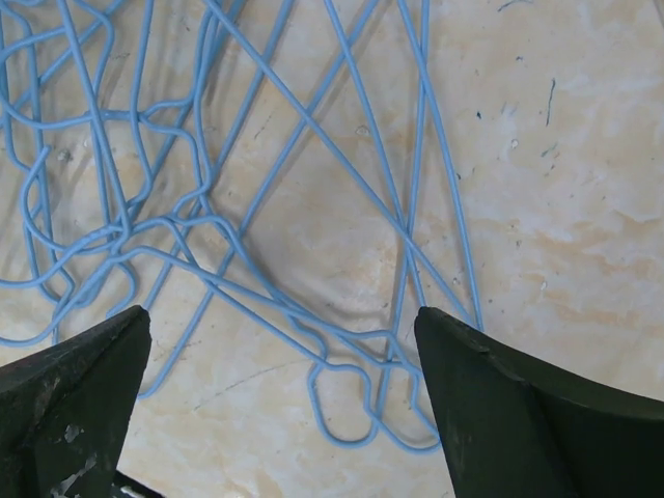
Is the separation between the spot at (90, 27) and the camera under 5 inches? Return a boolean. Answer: false
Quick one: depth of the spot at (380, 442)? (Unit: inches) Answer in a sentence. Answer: Its depth is about 11.3 inches.
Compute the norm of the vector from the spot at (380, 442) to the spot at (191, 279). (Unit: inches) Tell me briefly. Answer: Straight line: 6.2 inches.
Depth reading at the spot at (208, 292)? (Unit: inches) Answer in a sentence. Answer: The depth is 10.3 inches.
